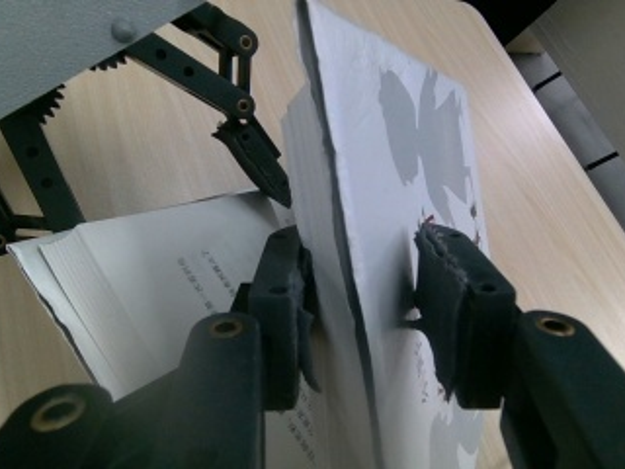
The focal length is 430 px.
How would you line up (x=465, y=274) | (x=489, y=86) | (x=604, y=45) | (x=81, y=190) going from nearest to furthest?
(x=465, y=274)
(x=81, y=190)
(x=489, y=86)
(x=604, y=45)

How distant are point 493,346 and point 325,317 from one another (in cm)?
3.5

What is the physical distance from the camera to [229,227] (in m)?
0.175

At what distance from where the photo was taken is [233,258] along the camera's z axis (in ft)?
0.553

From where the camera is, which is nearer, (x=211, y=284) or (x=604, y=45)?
(x=211, y=284)

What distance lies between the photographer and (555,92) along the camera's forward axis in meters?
1.734

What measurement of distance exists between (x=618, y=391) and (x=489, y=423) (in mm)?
247

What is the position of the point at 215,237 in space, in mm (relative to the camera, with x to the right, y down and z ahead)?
(-38, 1, 168)

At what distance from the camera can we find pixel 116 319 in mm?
132

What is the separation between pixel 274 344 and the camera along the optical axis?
7.5 cm

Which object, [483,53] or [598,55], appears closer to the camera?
[483,53]

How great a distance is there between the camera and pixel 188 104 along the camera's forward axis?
0.294m

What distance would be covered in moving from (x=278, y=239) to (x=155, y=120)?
21.5 centimetres

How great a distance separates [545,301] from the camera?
333 mm

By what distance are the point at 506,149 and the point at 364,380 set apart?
379mm

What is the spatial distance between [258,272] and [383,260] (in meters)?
0.028

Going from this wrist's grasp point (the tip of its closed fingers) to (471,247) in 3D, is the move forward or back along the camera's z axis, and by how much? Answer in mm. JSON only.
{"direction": "back", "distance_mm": 21}

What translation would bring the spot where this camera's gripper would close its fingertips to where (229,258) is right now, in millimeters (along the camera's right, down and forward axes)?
(-45, 3, 55)

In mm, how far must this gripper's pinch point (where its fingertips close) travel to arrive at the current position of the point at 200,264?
71

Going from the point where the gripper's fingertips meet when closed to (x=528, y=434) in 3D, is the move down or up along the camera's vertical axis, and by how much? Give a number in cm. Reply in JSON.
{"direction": "down", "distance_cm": 2.5}

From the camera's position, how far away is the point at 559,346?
0.063 meters

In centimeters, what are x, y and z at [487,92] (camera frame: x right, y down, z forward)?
(18.1, -14.7, 43.3)

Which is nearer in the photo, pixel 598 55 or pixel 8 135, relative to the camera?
pixel 8 135

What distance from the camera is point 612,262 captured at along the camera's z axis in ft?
1.269

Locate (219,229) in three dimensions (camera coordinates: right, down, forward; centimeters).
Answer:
(-3.7, -0.2, 17.1)

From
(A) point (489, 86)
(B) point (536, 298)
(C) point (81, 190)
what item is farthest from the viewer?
(A) point (489, 86)

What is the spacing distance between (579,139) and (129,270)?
1915mm
